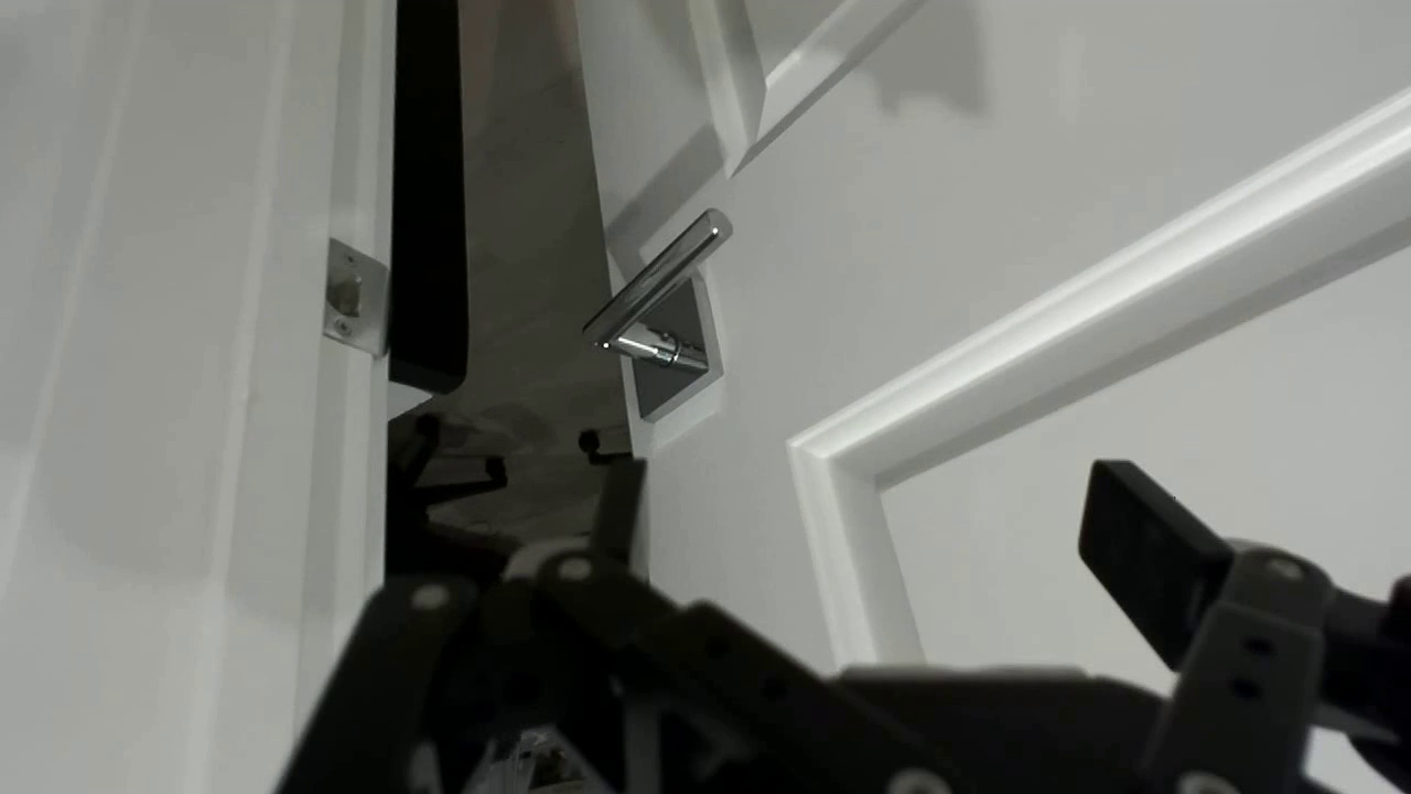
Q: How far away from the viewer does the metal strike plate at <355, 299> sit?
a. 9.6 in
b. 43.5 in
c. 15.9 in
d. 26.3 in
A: c
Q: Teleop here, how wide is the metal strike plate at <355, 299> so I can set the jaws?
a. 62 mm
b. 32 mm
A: b
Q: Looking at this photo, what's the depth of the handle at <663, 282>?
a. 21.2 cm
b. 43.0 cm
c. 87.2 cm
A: b
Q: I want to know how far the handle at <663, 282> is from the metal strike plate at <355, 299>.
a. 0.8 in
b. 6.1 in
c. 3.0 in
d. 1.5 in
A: b
